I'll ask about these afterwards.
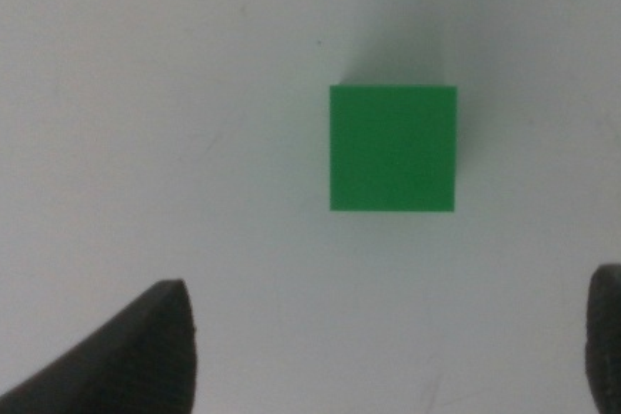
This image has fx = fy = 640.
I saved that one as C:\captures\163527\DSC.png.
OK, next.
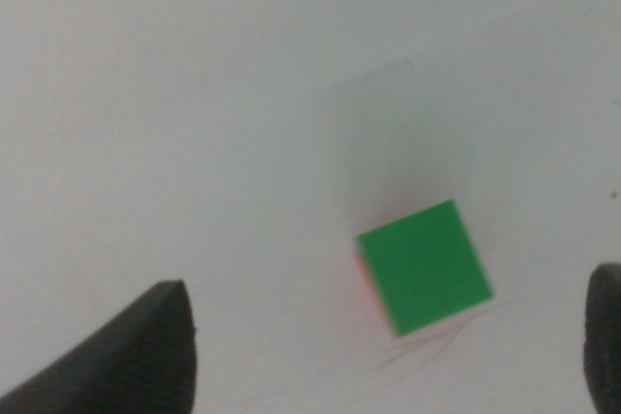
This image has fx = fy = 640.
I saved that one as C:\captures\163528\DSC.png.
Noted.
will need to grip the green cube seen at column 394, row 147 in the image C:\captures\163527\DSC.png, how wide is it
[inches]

1.9 inches

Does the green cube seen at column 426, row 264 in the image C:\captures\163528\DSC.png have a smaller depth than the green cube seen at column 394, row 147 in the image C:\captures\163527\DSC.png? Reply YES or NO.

NO

